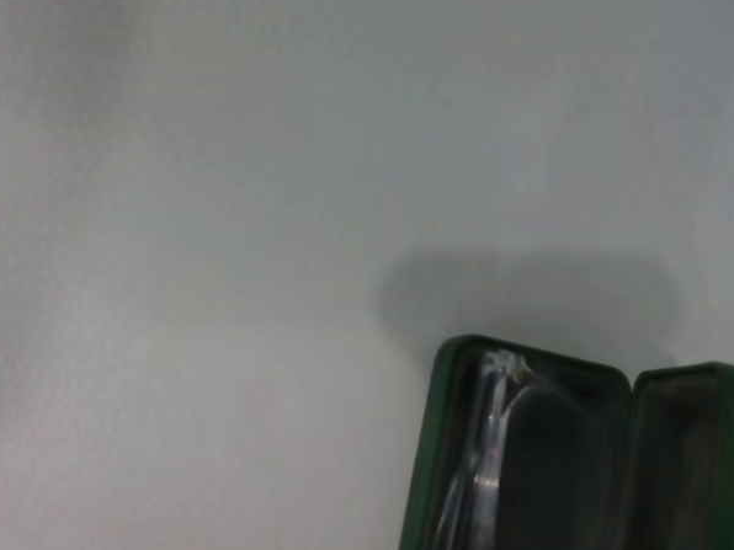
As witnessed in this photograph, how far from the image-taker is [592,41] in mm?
295

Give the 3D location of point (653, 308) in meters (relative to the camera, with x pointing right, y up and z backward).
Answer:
(0.112, -0.013, -0.292)

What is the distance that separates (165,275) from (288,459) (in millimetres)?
72

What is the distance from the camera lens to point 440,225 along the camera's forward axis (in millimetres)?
268

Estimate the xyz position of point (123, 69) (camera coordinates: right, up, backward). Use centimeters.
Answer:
(-7.7, 6.5, -23.9)

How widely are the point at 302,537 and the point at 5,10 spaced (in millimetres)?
189

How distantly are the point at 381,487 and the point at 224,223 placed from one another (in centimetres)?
10.3

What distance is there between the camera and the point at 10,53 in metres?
0.230

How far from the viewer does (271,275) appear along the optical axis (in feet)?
0.813

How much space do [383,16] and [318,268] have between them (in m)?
0.095

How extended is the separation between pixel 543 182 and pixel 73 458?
188 mm

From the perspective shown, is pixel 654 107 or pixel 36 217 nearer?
pixel 36 217

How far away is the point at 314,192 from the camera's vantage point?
255mm

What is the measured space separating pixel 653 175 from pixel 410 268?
0.111 metres

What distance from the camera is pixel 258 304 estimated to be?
0.245 meters

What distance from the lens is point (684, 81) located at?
0.306 m

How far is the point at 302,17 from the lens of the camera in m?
0.260

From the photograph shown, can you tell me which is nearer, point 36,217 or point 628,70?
point 36,217

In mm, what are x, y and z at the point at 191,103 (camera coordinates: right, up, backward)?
(-57, 56, -245)

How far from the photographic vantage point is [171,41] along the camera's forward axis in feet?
0.803
